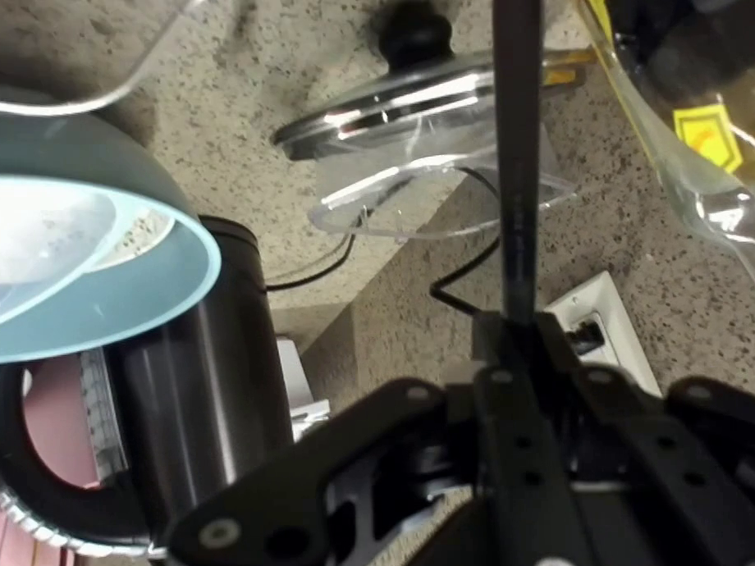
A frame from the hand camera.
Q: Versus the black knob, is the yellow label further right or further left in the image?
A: Right.
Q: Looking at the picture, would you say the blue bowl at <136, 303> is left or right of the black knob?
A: Left.
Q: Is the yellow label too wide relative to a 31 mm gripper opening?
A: No.
